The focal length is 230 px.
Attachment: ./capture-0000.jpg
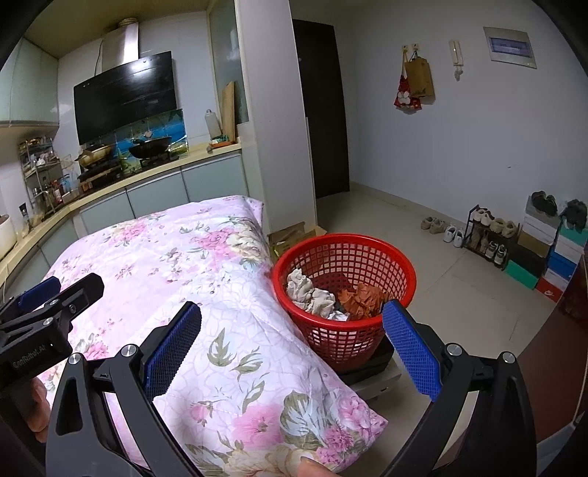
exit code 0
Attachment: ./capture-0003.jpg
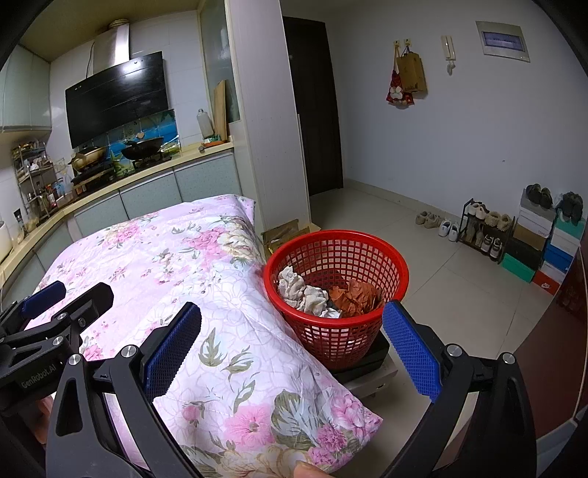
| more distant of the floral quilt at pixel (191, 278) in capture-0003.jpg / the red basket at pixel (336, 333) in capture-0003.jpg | The floral quilt |
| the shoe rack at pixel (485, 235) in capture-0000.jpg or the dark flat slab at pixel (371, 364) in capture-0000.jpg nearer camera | The dark flat slab |
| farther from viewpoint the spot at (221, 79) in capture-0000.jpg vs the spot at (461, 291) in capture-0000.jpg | The spot at (221, 79) in capture-0000.jpg |
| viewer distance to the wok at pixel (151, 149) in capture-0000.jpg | 1168mm |
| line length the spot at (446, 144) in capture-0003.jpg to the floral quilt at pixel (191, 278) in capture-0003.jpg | 1896mm |
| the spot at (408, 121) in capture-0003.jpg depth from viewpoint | 1553mm |
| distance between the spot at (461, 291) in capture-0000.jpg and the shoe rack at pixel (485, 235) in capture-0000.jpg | 520mm |
